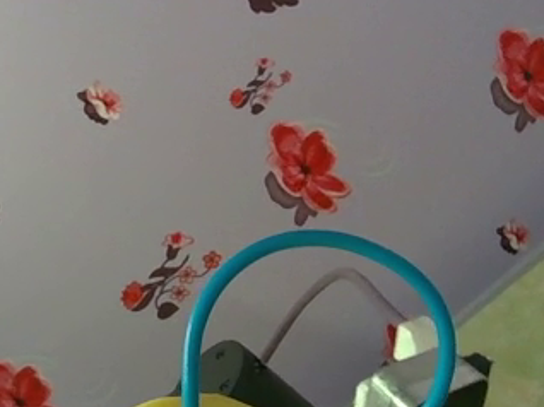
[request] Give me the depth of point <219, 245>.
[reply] Approx. 729 millimetres.
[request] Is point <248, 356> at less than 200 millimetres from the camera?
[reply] No.
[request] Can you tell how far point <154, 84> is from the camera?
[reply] Approx. 666 millimetres.
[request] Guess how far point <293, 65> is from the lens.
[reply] Approx. 704 millimetres.
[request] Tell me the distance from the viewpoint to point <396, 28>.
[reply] Approx. 725 millimetres.
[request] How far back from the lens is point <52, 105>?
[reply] Approx. 641 millimetres.
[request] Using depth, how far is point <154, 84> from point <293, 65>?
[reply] Approx. 148 millimetres.
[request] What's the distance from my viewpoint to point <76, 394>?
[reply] Approx. 723 millimetres.
